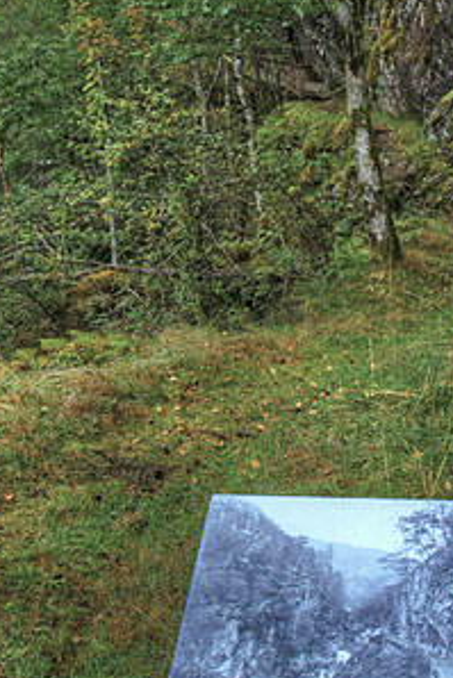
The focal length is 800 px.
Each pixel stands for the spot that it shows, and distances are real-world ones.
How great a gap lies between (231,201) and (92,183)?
1.69m

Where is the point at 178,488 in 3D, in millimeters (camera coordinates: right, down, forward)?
(-300, 921, 4985)

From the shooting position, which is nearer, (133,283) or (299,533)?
(299,533)

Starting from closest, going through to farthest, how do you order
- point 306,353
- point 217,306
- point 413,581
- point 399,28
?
1. point 413,581
2. point 306,353
3. point 217,306
4. point 399,28

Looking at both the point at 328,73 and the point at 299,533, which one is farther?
the point at 328,73

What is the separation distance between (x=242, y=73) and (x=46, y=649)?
1250cm

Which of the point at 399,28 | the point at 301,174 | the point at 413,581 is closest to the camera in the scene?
the point at 413,581

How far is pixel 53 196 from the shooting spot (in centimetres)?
1048

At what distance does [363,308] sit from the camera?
7971 millimetres

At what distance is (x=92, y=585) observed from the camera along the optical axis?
4147 mm

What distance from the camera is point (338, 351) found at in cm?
696

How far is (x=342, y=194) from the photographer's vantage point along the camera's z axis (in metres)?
11.3

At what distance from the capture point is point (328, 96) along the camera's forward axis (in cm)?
1592

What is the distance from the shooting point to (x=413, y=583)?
7.14 ft

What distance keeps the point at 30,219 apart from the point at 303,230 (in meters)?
3.37

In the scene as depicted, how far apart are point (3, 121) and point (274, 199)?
10.3ft

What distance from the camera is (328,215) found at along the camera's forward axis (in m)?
9.78

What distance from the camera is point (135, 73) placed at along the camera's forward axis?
35.8 ft

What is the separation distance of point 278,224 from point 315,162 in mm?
2492

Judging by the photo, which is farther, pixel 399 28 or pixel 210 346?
pixel 399 28

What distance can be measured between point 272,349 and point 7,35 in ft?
50.2

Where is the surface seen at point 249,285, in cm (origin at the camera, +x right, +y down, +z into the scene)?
(25, -62, 907)

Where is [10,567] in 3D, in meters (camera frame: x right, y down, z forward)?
(-1.19, 1.25, 4.38)
